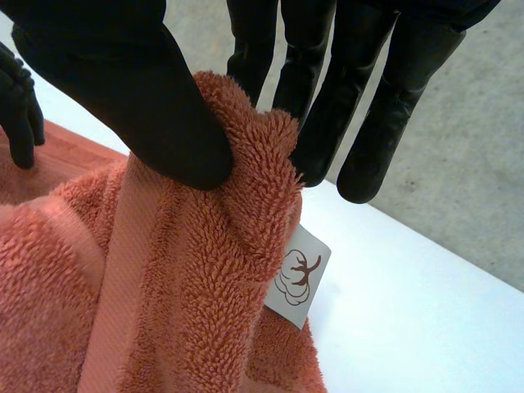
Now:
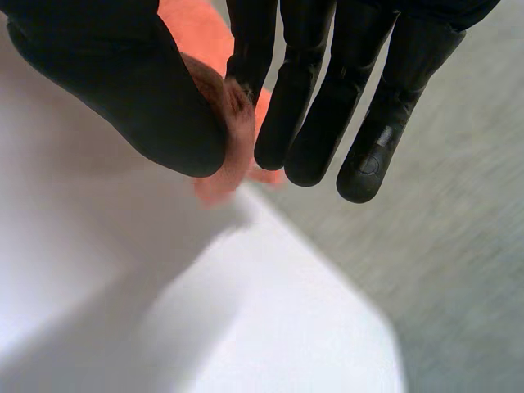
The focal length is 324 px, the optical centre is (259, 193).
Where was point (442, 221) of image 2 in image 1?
out of view
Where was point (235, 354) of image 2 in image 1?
out of view
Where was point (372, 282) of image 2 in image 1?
out of view
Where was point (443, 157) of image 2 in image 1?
out of view
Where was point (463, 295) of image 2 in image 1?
out of view
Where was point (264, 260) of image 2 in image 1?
[471, 317]
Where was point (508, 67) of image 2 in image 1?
out of view
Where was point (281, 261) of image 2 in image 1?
[485, 312]
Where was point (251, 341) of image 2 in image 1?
out of view
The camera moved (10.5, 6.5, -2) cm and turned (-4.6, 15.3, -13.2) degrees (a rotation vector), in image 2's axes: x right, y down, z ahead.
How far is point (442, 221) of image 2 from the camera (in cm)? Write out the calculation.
Match in image 1: out of view, so can't triangulate
Estimated depth ≈ 60.6 cm
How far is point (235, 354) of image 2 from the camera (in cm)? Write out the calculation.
Match in image 1: out of view, so can't triangulate
Estimated depth ≈ 30.4 cm
